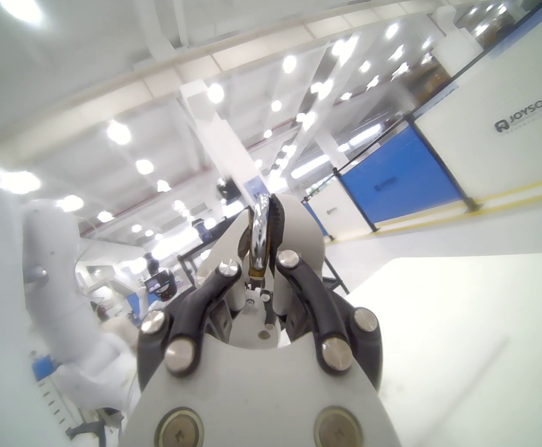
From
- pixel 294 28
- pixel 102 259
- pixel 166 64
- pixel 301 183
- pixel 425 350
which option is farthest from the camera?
pixel 301 183

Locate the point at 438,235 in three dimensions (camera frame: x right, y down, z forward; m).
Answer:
(1.643, 0.125, 2.030)

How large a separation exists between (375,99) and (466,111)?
6281 millimetres

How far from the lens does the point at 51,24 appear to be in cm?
214.9

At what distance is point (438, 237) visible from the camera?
2005 mm

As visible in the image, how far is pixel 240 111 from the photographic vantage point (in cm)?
495.9

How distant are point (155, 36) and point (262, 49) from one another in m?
1.974

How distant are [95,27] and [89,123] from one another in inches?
56.85

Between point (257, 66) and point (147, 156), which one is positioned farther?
point (147, 156)

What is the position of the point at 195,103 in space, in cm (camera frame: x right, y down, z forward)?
(-136.3, -214.0, 355.3)

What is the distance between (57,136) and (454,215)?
571.6 cm

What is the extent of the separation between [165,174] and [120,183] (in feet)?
3.597

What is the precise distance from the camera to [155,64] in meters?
3.376

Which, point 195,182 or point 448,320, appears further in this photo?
point 195,182

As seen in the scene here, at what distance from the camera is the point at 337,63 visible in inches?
202.91

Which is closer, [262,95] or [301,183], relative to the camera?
[262,95]

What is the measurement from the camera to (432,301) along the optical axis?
0.439 metres

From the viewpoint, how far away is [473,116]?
63.19 inches

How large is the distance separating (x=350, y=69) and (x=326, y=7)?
5.020 ft

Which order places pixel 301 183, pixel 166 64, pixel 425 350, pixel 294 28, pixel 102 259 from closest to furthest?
1. pixel 425 350
2. pixel 166 64
3. pixel 294 28
4. pixel 102 259
5. pixel 301 183

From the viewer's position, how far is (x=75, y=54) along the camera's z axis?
264.5 centimetres

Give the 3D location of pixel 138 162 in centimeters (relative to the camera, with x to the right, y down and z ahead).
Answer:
(-313.2, -143.1, 466.6)

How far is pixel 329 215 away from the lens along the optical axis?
174.45 inches
